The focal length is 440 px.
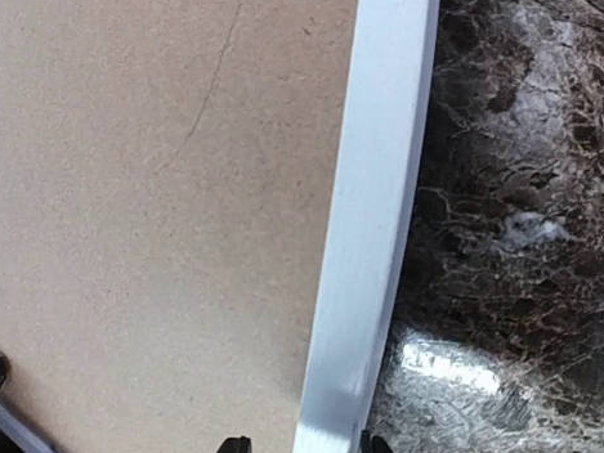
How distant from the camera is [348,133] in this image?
0.310 feet

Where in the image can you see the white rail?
[379, 155]

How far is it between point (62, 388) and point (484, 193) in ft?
0.65

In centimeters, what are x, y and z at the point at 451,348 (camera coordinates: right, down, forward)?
(4.3, 3.5, 11.9)

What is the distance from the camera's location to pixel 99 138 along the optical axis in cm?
14.4

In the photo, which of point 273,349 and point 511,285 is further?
point 273,349

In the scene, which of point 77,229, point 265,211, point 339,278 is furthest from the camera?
point 77,229

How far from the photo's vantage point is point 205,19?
0.392 feet

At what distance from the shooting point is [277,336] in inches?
5.04

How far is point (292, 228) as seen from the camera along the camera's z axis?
0.394 ft

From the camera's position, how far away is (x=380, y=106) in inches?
3.58

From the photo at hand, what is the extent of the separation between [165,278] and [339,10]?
0.10 metres

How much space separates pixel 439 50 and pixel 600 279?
0.07 metres

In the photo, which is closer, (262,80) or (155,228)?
(262,80)

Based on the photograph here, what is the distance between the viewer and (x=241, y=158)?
0.12m

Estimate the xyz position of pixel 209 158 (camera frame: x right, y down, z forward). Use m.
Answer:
(-0.027, -0.020, 0.127)

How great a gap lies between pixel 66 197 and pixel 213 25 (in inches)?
3.52

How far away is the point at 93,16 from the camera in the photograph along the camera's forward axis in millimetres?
137
